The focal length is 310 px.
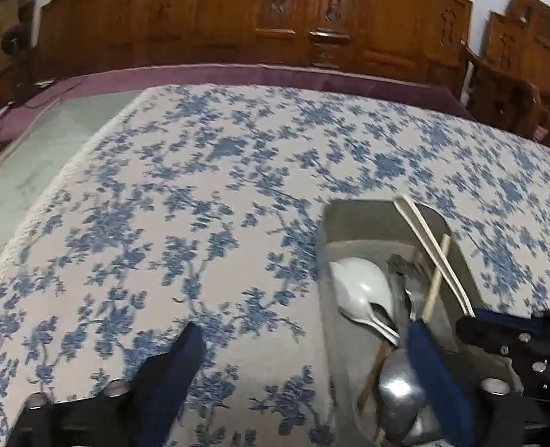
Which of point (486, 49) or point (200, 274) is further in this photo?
point (486, 49)

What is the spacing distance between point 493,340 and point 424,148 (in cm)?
41.4

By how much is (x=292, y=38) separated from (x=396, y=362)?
1230mm

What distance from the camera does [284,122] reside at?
0.50 metres

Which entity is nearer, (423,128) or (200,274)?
(200,274)

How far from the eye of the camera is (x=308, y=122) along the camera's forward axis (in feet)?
1.65

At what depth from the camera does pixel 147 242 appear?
0.30 meters

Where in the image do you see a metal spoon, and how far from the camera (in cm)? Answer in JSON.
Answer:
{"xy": [400, 394], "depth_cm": 18.0}

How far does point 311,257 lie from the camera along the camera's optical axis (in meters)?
0.29

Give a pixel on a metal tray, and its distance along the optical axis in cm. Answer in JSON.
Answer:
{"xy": [357, 204], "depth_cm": 27.8}

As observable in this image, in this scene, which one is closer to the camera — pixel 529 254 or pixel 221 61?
pixel 529 254

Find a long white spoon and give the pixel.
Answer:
(428, 232)

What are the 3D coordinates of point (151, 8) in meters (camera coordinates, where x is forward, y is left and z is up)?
(1.045, 0.567, 0.945)

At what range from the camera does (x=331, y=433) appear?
0.18 meters

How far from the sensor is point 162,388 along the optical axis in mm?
82

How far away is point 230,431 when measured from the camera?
17.9 centimetres

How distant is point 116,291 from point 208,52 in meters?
1.18

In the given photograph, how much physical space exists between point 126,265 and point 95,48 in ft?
4.67

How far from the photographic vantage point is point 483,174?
43.5 centimetres

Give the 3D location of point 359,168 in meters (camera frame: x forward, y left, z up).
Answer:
(0.410, -0.114, 0.076)
